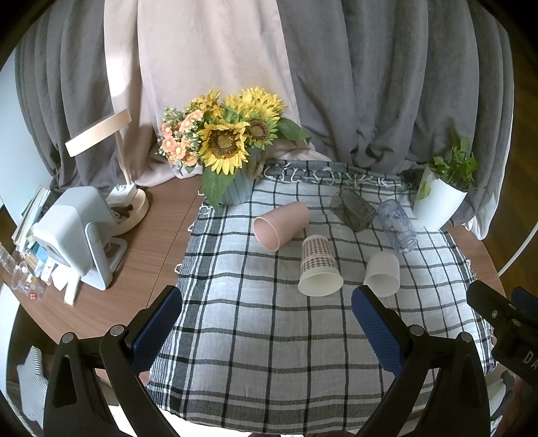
1. Turning the photo upside down by spinning it 180 degrees, on which side would the white cup at column 382, row 276 appear, left or right?
left
2. Would the white cup at column 382, row 276 survive a crop that discards the left half of the image?
yes
3. Would the horizontal pixel coordinate of the centre be larger than that of the white plant pot at column 432, row 211?
no
